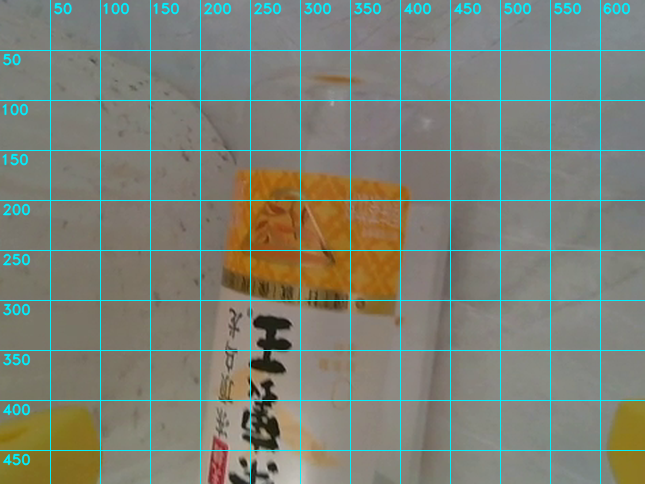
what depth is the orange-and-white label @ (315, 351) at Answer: 4.5 inches.
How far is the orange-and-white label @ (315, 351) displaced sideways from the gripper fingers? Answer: Left by 0.3 inches.
